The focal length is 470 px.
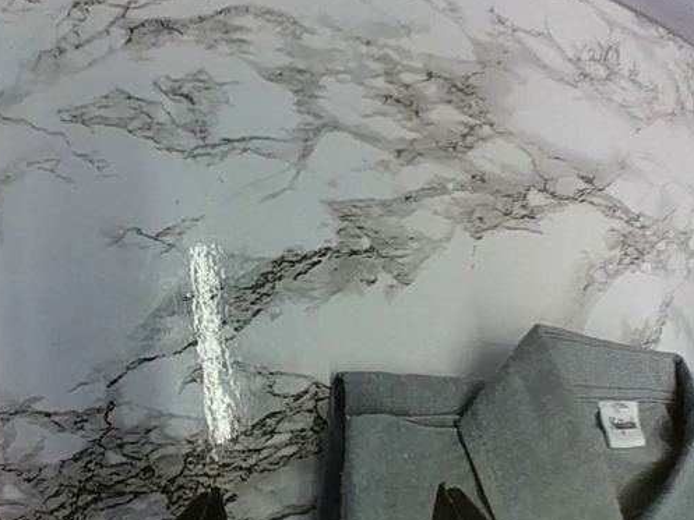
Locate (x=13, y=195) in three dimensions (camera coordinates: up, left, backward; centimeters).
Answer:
(2.5, 12.3, -14.3)

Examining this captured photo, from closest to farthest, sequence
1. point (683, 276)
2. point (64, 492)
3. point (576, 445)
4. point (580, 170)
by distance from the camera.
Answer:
point (64, 492) → point (576, 445) → point (580, 170) → point (683, 276)

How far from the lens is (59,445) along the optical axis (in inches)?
5.13

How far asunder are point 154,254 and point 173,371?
4.2 cm

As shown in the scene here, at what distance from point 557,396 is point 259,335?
0.380 ft

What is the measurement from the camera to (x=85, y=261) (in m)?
0.15

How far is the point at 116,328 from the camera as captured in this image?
0.485ft

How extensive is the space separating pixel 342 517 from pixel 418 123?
0.17 m

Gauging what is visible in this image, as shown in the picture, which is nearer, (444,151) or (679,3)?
(444,151)

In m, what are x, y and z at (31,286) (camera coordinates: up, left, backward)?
(-0.009, 0.110, -0.139)

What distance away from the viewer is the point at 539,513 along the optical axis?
0.508 ft

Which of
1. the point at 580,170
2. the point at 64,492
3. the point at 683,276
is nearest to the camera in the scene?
the point at 64,492

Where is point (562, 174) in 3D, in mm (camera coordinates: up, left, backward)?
(49, -124, -249)

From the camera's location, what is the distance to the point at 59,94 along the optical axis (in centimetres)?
15.8

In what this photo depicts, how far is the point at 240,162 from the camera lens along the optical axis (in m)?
0.18

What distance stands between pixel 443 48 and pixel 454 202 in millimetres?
94

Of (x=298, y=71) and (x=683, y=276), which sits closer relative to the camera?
(x=298, y=71)

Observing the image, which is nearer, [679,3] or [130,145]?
[130,145]

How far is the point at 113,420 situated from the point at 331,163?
13.1cm

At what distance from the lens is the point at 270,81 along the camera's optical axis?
0.19m

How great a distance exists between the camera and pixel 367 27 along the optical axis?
0.22 metres

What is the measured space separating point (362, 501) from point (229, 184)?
4.94 inches

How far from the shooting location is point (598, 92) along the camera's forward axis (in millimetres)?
292
